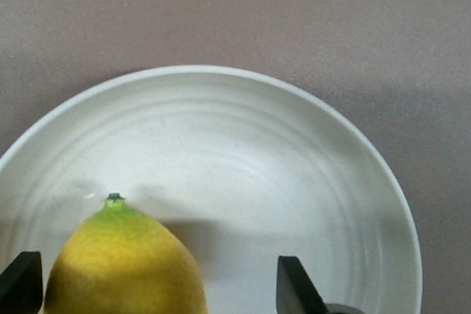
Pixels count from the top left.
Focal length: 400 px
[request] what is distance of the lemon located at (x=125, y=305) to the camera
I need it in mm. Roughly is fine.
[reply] 129
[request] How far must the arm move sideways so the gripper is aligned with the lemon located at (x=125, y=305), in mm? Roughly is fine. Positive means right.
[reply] -9
